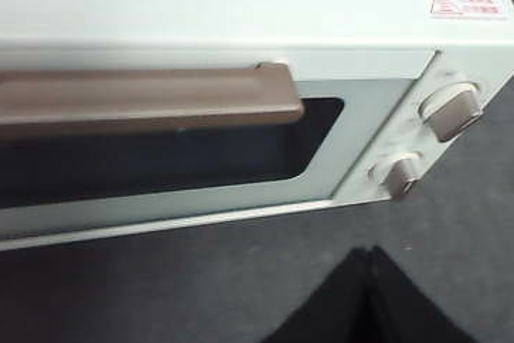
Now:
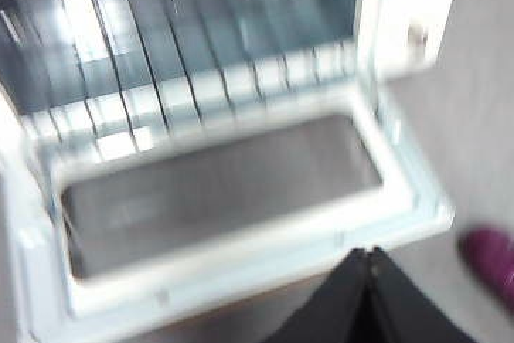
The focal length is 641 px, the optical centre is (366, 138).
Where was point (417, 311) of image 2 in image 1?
on the gripper
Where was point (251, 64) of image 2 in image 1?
[192, 186]
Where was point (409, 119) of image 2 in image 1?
hidden
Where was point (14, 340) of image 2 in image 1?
out of view
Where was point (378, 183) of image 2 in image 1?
out of view
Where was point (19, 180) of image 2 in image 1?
out of view
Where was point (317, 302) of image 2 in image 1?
on the gripper
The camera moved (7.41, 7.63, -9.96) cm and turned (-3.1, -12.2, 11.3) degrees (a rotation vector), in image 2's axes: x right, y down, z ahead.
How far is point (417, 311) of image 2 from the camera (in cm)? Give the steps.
Same point in image 1: it moves with the camera, so can't triangulate
Estimated depth ≈ 10.0 cm
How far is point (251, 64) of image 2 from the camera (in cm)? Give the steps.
Same point in image 1: (192, 186)
Lens distortion: small
With the camera's turn undone = (192, 186) rotated by (3.1, 12.2, -11.3) degrees = (341, 169)
Disparity in y = 169 − 64 = 105 px
Pixels from centre = 169 − 138 = 31 px
Depth = (focal length × move down − pixels from centre × move ahead) ÷ disparity = (641 × 7.63 − 31 × (-9.96)) ÷ 105 = (4890.83 − (-308.76)) ÷ 105 = 5199.59 ÷ 105 = 49.5 cm
